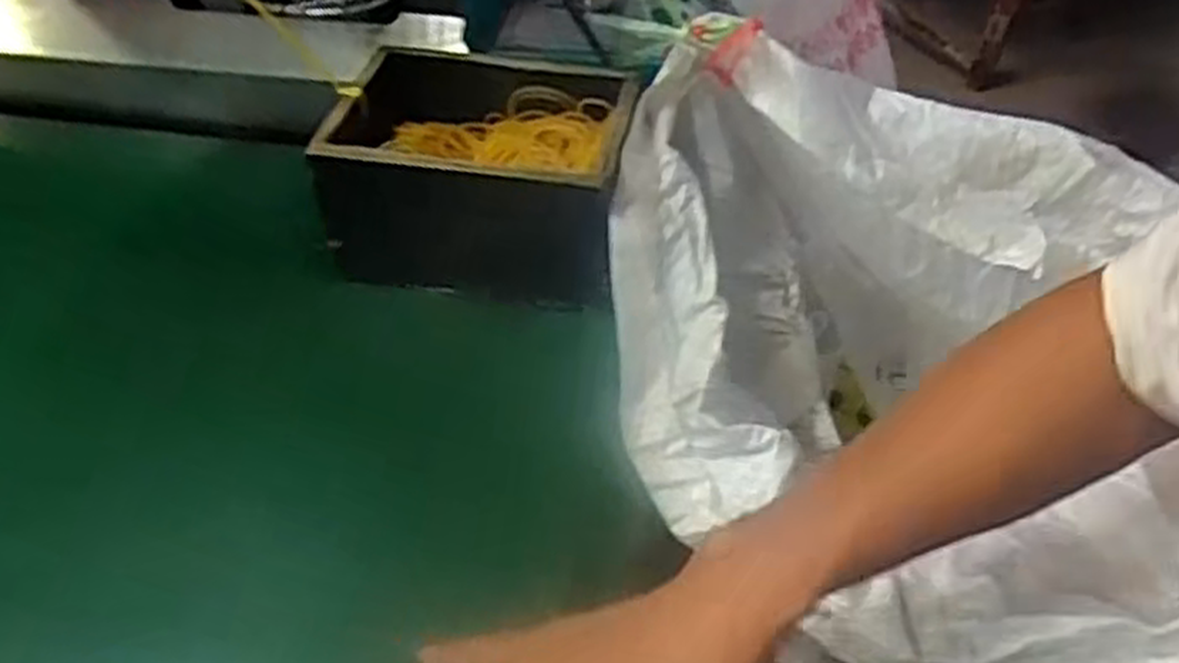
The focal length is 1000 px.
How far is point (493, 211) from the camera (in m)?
0.575
